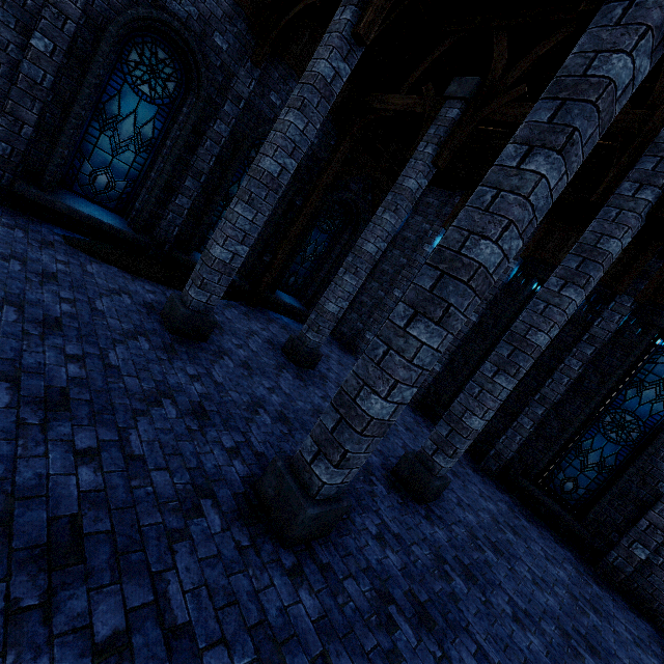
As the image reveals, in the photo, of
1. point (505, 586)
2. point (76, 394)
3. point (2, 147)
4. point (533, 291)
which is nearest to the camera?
point (76, 394)

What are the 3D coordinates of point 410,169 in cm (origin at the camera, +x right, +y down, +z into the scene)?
(175, -362, 740)

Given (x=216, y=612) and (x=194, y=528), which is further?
(x=194, y=528)

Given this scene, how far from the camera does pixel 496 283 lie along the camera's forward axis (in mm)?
10297

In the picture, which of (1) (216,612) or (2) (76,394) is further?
(2) (76,394)

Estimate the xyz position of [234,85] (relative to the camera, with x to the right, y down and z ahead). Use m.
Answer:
(-2.21, -5.62, 7.58)

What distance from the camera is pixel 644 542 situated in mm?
7027

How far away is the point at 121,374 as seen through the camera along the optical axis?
4.07m

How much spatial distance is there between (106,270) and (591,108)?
761cm

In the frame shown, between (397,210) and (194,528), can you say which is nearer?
(194,528)

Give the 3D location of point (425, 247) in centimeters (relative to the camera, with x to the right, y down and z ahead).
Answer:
(345, -311, 1221)

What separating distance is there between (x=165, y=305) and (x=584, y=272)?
686 cm

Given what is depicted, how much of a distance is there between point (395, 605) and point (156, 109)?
9.79m

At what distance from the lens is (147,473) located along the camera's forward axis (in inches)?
120

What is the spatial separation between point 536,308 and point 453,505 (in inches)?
152

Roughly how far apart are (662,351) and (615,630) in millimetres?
6041

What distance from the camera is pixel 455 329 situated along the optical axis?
122 inches

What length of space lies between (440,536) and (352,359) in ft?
25.0

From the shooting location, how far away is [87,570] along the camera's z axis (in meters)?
2.16

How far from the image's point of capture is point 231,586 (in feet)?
8.49

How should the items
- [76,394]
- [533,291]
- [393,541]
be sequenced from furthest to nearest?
[533,291] → [393,541] → [76,394]

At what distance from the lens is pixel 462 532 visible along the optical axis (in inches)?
215

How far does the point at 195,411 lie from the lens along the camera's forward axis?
425 centimetres
